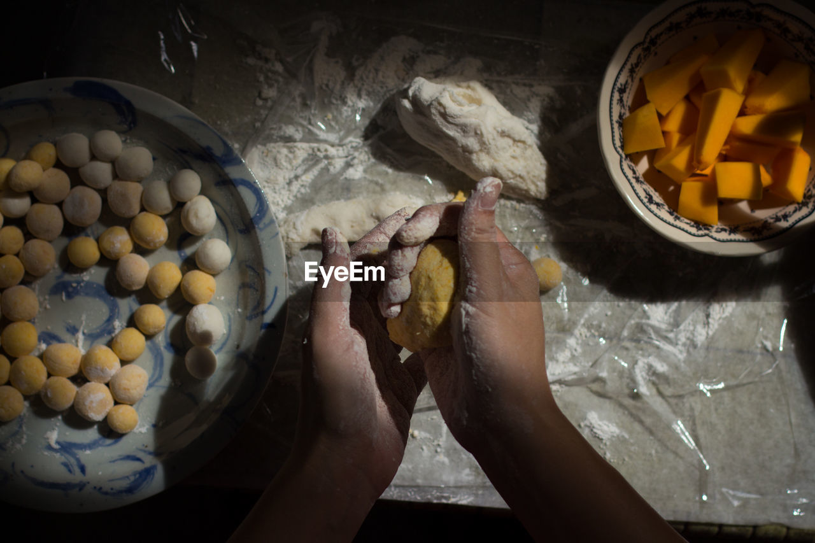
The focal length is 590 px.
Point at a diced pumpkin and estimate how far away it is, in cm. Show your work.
Position in the image: (715, 124)
Edge pixels: (698, 169), (727, 89)
Span in pixels = sqrt((727 - 698)^2 + (169 - 89)^2) = 85 px
True span: about 5.0 cm
Distance from the camera = focal length * true span / span in pixels = 590 * 5.0 / 85 = 34.7 cm
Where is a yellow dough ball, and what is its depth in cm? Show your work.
Position in the image: (428, 299)
Edge pixels: (412, 351), (447, 240)
Span in pixels = sqrt((447 - 412)^2 + (351 - 240)^2) = 116 px
True span: about 5.9 cm
Distance from the camera = focal length * true span / span in pixels = 590 * 5.9 / 116 = 30.0 cm
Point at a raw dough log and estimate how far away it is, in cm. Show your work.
Position in the image: (474, 134)
Edge pixels: (407, 90), (544, 180)
Span in pixels = sqrt((544 - 407)^2 + (180 - 90)^2) = 164 px
True span: about 10.9 cm
Distance from the camera = focal length * true span / span in pixels = 590 * 10.9 / 164 = 39.2 cm
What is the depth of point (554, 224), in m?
0.421
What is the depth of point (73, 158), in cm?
38.0
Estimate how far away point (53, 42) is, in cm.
42.4
